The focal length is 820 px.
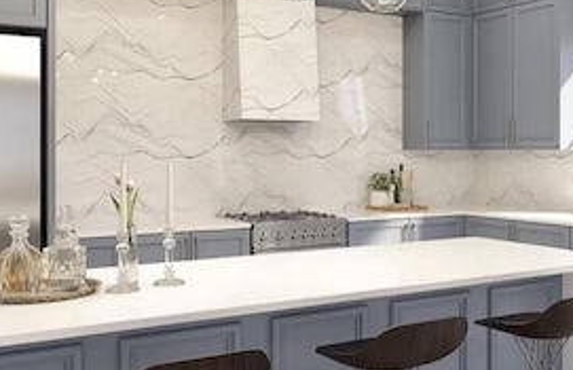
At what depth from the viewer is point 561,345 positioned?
323cm

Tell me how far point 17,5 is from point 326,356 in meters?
2.56

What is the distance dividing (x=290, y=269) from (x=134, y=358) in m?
0.69

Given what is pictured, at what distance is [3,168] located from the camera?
420 cm

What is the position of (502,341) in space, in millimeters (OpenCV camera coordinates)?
(901, 655, 3378)

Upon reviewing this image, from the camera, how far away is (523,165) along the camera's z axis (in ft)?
20.2

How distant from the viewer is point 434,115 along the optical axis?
20.2 feet

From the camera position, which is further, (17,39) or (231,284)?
(17,39)

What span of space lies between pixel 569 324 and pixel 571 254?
594 millimetres

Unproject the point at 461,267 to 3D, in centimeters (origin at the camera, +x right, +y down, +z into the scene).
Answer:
(66, 31, 303)

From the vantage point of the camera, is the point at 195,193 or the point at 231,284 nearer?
the point at 231,284

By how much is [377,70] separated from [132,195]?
3762mm

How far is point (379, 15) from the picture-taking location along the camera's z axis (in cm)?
628

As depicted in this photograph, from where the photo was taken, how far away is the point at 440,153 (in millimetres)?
6564

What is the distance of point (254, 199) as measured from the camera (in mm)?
5795

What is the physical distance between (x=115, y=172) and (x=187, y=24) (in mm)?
1074

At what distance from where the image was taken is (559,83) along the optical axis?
17.7 feet

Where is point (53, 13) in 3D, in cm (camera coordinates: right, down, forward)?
(-115, -87, 432)

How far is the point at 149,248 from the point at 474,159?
10.1 feet

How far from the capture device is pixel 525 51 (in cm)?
570

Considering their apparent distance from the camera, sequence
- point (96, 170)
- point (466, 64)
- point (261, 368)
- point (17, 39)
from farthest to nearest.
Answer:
point (466, 64) → point (96, 170) → point (17, 39) → point (261, 368)

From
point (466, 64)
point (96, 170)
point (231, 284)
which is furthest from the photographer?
point (466, 64)

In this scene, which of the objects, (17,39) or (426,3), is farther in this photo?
(426,3)
